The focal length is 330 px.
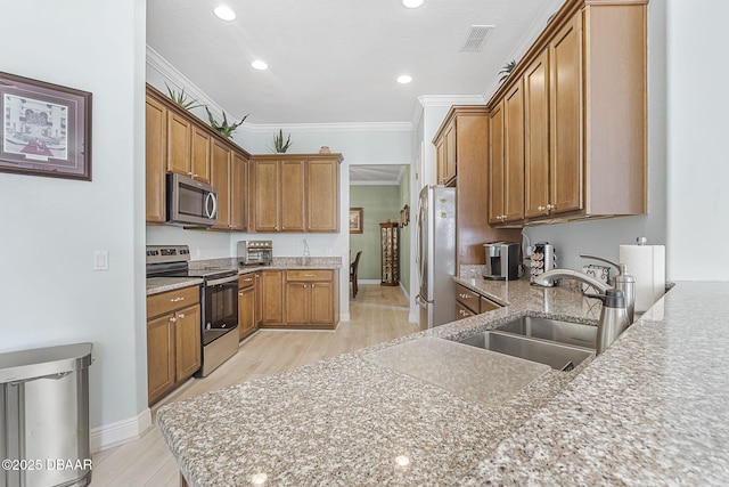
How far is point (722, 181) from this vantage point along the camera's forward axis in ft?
4.42

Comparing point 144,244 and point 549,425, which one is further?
point 144,244

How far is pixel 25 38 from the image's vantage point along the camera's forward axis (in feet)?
5.51

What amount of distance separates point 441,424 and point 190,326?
8.79 ft

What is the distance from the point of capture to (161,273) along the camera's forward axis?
3.02 meters

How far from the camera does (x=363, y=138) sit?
198 inches

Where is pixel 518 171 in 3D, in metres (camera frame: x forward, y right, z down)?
(2.38, 1.13, -0.52)

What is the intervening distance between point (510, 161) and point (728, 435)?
2442 mm

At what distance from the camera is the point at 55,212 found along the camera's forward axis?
5.71 ft

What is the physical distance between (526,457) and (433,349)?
708 millimetres

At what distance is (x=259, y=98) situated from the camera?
4.09m

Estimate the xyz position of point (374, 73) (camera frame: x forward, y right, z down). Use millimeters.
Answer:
(3479, 103, -1812)

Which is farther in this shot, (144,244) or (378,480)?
(144,244)

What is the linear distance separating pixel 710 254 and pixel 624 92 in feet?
2.71

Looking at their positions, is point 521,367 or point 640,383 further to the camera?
point 521,367

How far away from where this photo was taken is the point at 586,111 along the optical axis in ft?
5.23

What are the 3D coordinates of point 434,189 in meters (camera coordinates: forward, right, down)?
(3.02, 0.65, -0.50)

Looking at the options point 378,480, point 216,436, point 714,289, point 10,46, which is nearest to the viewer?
point 378,480

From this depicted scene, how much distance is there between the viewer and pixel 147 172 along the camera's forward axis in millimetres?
2590

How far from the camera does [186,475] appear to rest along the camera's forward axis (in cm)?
48

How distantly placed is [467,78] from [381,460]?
3.98 meters

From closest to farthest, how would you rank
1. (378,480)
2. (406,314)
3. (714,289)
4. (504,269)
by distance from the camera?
(378,480), (714,289), (504,269), (406,314)

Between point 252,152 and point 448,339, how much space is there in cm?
480
